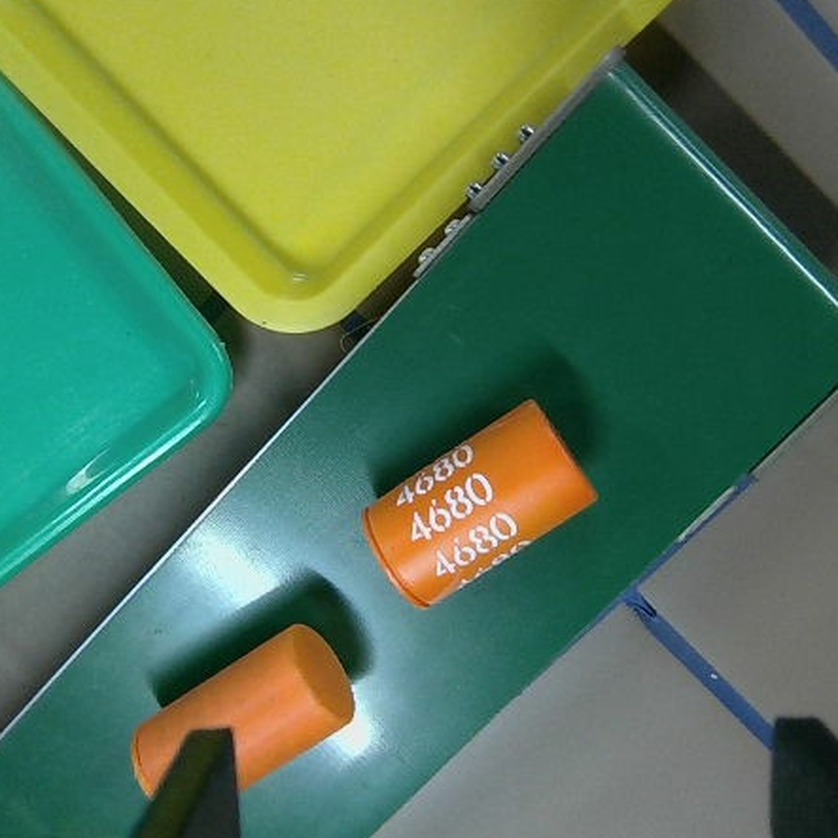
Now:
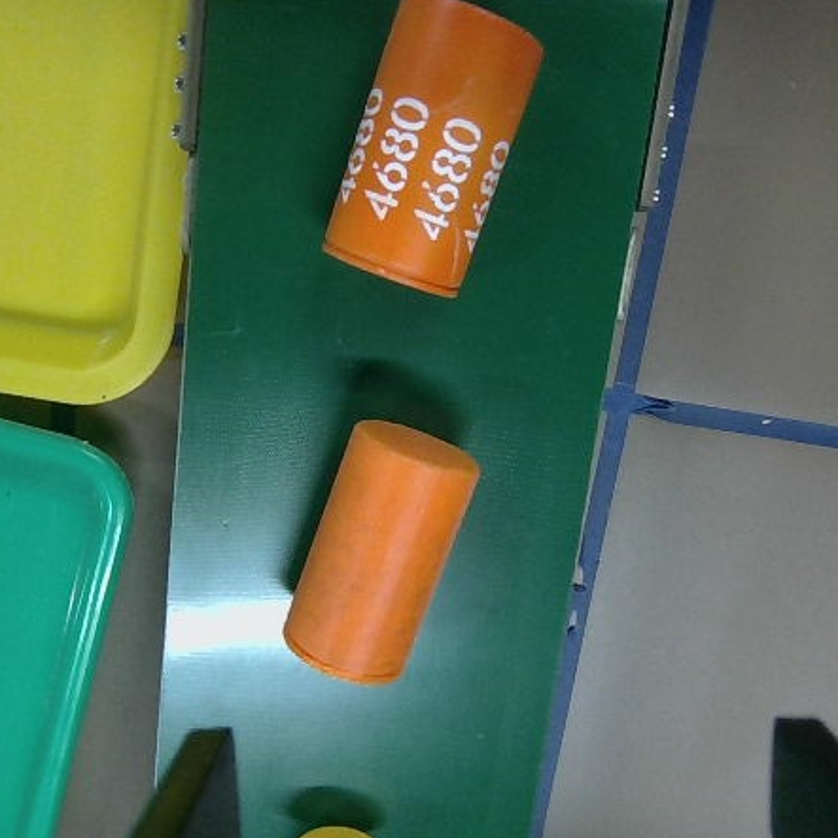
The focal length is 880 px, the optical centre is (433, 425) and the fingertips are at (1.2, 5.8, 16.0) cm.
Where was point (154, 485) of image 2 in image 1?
[244, 406]
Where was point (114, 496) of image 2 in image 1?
[213, 396]
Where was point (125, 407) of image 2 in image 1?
[265, 335]
